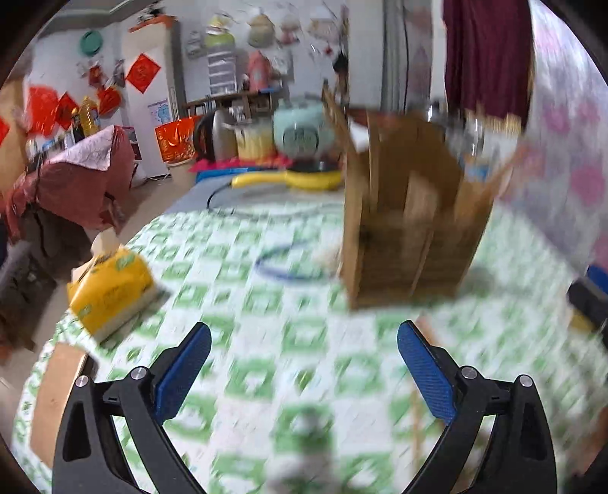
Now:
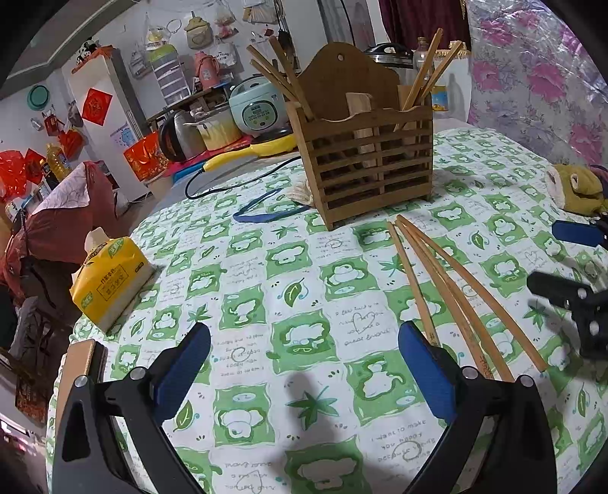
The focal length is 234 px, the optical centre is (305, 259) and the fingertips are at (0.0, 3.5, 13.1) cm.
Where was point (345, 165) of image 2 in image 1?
[389, 256]
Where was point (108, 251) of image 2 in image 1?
[117, 263]
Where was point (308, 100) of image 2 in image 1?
[379, 187]
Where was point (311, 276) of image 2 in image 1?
[325, 365]
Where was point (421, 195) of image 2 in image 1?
[446, 292]
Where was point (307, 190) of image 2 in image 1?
[338, 258]
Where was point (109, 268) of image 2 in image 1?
[114, 284]
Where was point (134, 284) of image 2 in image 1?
[137, 304]
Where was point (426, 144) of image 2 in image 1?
[468, 249]
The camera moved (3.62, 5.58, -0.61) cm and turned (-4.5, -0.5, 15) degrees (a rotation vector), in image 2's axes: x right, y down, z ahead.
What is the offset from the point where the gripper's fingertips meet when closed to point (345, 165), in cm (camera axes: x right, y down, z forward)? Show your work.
In image 1: (389, 256)
Lens distortion: too large to triangulate
Depth ≈ 21.0 cm
Right of the camera ≈ 3.8 cm
Down from the camera ≈ -9.0 cm
From the fingertips = (right, down, depth) − fingertips = (3.8, -9.0, 21.0) − (0.0, 3.5, 13.1) = (3.8, -12.5, 7.9) cm
Between the fingers? no
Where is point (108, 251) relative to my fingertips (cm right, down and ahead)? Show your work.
In image 1: (117, 263)
Lens distortion: too large to triangulate
Depth ≈ 21.9 cm
Right of the camera ≈ -24.9 cm
Down from the camera ≈ -1.0 cm
From the fingertips = (right, down, depth) − fingertips = (-24.9, -1.0, 21.9) − (0.0, 3.5, 13.1) = (-24.9, -4.5, 8.8) cm
Between the fingers? no
